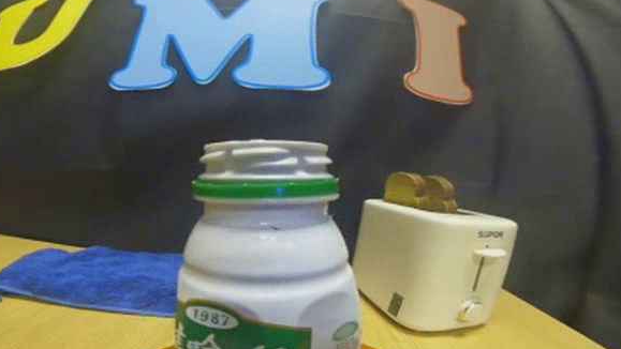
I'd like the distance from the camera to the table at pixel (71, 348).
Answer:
0.170 m
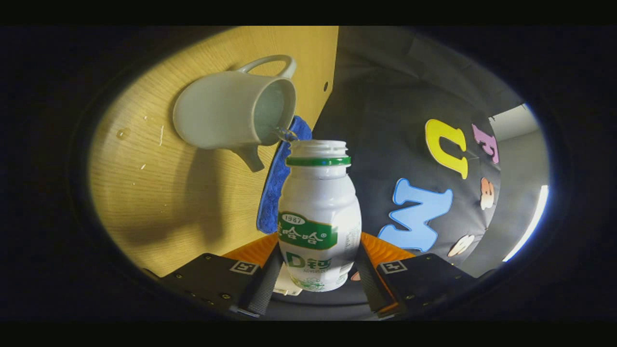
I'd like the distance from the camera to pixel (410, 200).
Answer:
0.465 m
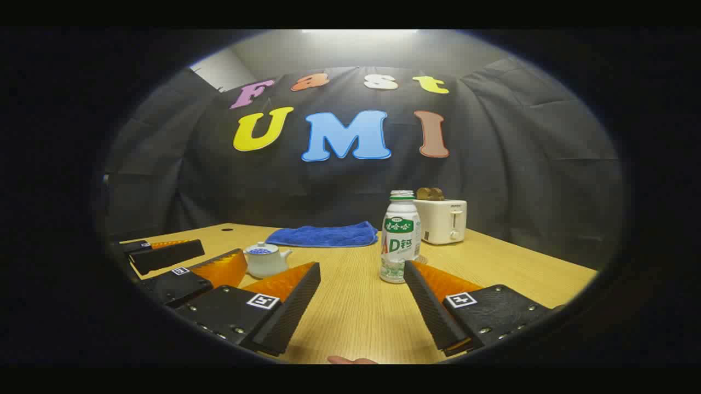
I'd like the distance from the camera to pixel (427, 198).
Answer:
0.485 m
